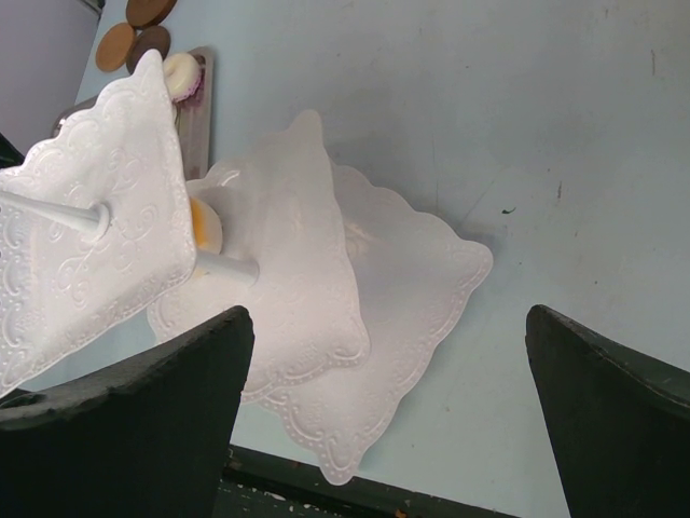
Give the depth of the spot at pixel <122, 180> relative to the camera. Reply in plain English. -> Depth: 26.3cm.
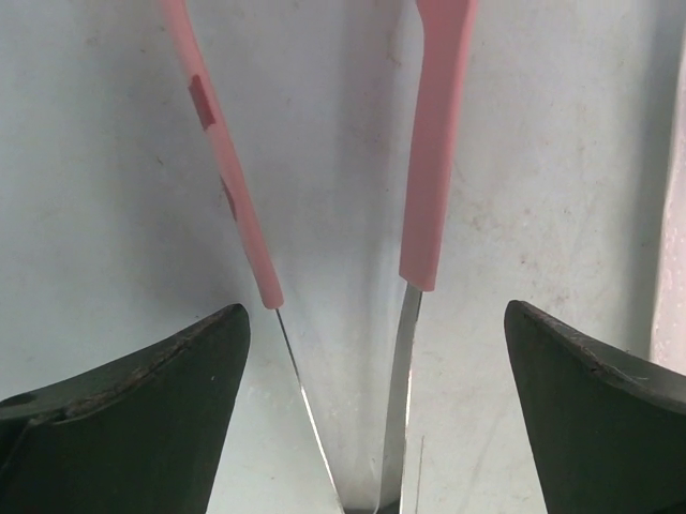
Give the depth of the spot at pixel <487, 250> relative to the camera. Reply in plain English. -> Depth: 18.3cm.
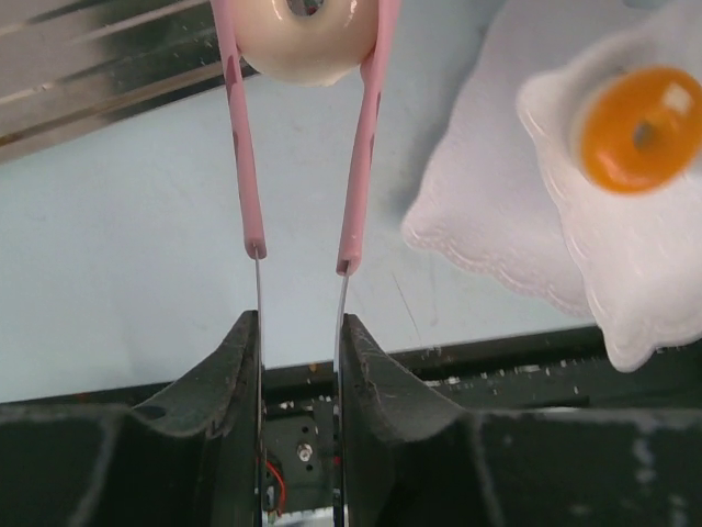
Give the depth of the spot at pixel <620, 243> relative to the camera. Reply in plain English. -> Depth: 30.5cm.
